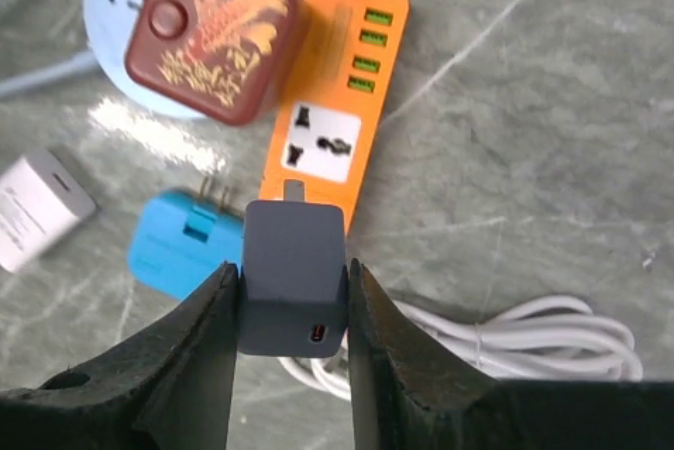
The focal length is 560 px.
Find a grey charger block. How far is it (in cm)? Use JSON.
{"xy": [293, 287], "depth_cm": 13.8}
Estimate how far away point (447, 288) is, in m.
0.32
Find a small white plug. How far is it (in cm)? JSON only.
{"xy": [34, 203], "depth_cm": 30.2}
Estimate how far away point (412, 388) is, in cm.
6.9
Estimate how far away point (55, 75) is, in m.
0.29
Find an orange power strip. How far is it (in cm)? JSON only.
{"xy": [334, 93], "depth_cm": 26.4}
